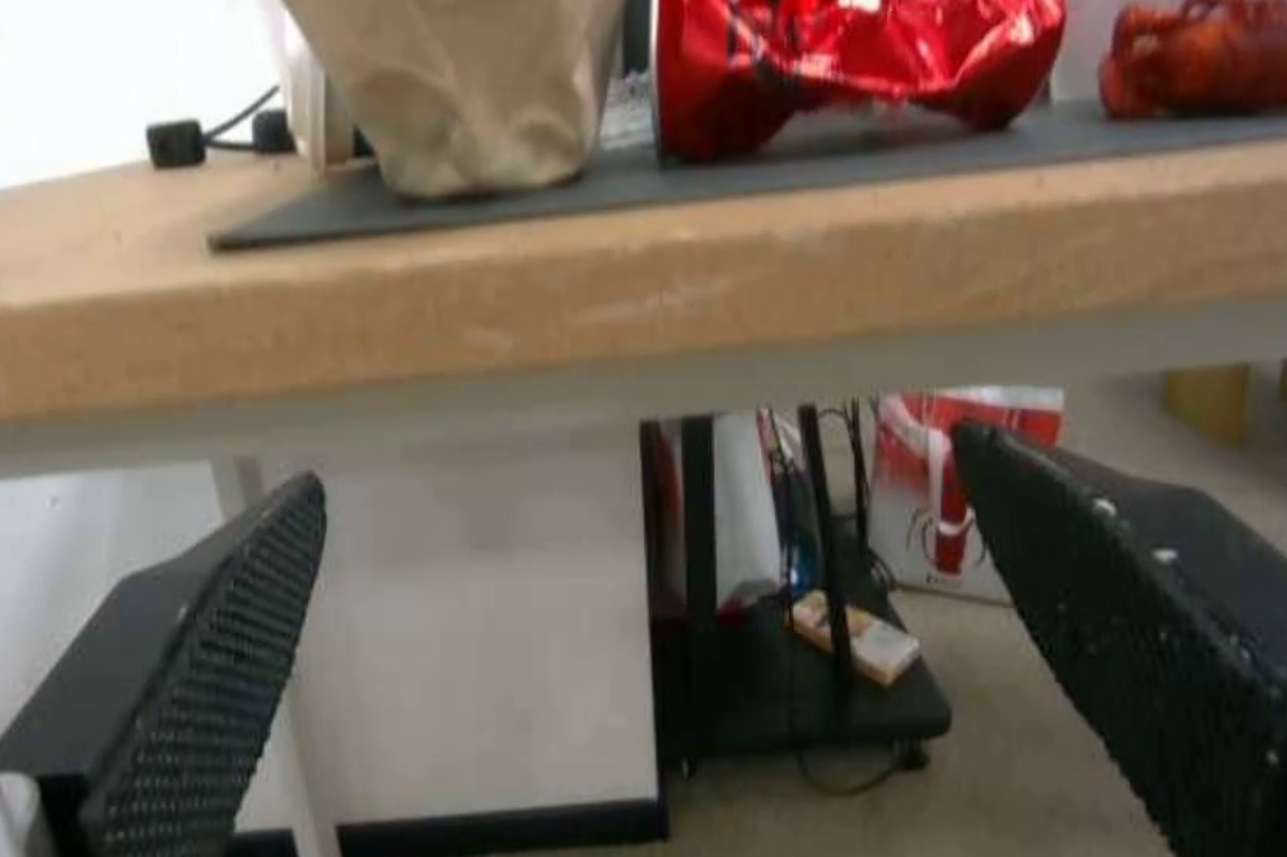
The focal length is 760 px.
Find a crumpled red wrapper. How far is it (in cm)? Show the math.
Location: (850, 33)
Edge pixels: (654, 47), (1064, 24)
Apparent span = √((1064 - 654)² + (47 - 24)²) = 411 px
True span ≈ 12.3 cm
Distance from the camera = focal length · true span / apparent span = 760 · 12.3 / 411 = 22.7 cm
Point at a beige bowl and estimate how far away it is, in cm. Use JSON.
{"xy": [445, 10], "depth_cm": 18.6}
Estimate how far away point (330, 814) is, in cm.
101.3
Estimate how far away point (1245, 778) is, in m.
0.066
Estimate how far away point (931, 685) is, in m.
1.092
